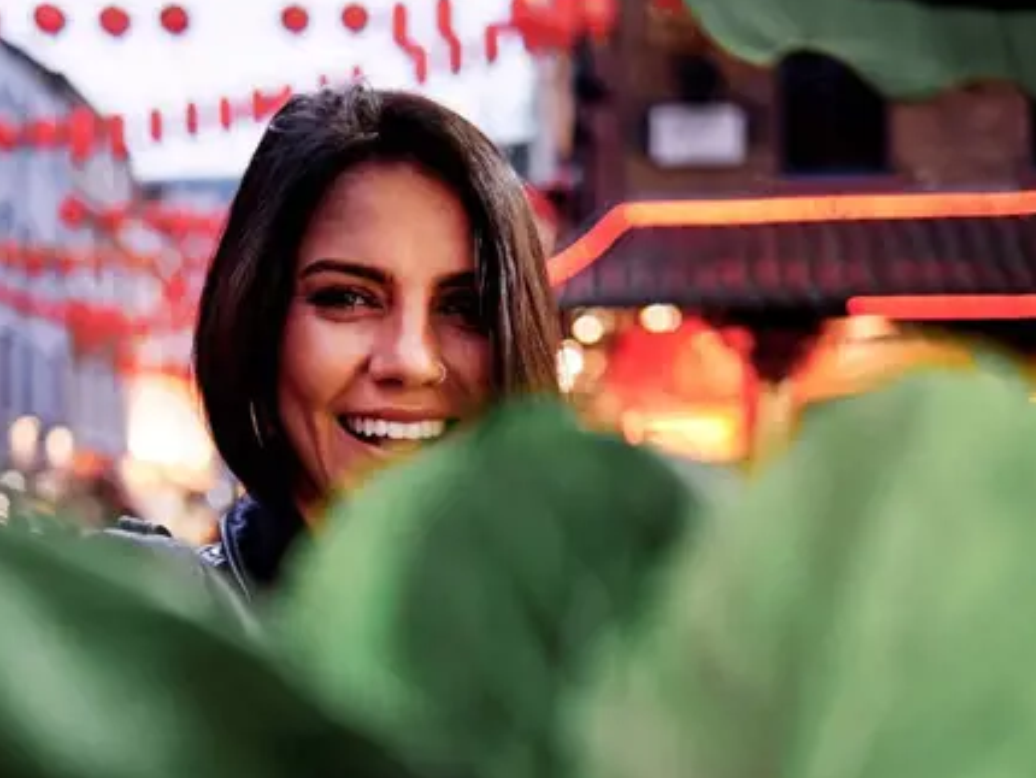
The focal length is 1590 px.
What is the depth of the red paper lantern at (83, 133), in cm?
877.3
